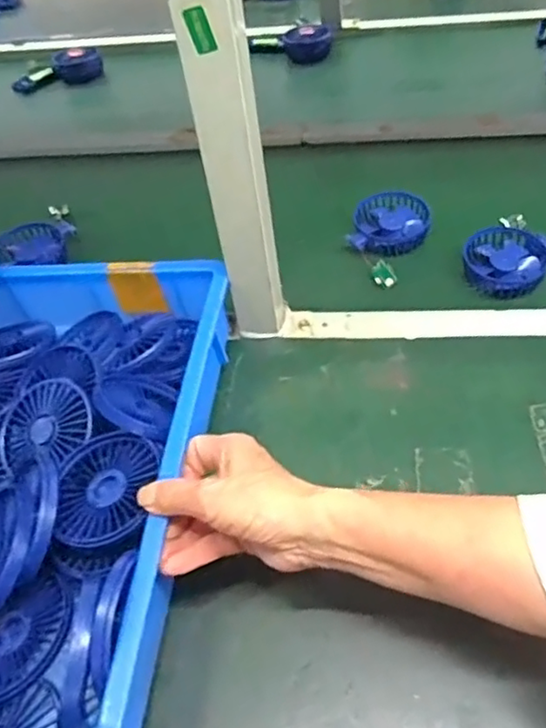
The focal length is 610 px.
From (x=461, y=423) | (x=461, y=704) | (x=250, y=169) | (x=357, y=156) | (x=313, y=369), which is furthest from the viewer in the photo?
(x=357, y=156)

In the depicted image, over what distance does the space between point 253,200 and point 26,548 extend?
0.297 m

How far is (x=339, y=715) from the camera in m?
0.420

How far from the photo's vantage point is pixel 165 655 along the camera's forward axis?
45.7 centimetres

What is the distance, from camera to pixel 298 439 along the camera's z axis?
21.16 inches

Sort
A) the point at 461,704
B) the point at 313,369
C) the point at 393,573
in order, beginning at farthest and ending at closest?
1. the point at 313,369
2. the point at 461,704
3. the point at 393,573

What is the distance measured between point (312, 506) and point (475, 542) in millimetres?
95

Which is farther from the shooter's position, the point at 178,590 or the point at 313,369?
the point at 313,369

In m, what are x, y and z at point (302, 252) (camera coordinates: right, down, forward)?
(0.044, -0.165, 0.874)

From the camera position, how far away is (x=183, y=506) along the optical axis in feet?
1.325

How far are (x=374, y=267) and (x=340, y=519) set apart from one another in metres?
0.355

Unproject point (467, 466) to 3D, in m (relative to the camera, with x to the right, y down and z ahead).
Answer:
(0.160, 0.082, 0.504)

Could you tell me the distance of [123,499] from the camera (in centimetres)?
46.7

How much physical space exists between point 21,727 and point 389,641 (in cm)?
24.2

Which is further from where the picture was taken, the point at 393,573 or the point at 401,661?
the point at 401,661

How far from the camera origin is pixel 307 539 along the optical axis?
0.381m

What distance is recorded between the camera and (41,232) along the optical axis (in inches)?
29.78

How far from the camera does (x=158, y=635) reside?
0.454 metres

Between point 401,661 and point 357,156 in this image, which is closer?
point 401,661

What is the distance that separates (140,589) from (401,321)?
13.69 inches

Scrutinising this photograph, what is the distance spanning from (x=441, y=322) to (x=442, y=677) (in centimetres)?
31.1

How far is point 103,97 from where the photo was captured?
1.093m

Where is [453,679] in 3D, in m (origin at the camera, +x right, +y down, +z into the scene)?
(0.120, 0.206, 0.423)
